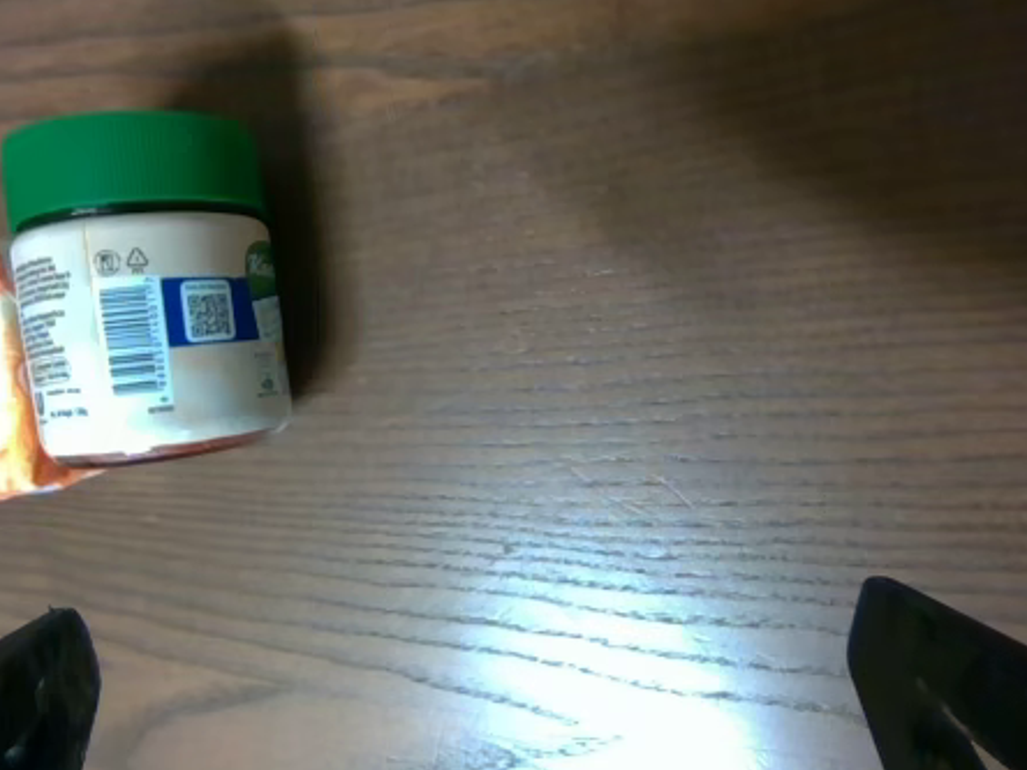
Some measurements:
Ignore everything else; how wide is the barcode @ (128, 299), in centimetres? 1.3
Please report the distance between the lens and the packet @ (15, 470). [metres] 0.211
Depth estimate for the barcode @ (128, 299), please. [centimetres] 17.7
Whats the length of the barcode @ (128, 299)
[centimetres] 2.6
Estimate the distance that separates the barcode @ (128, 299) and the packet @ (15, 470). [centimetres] 7.3
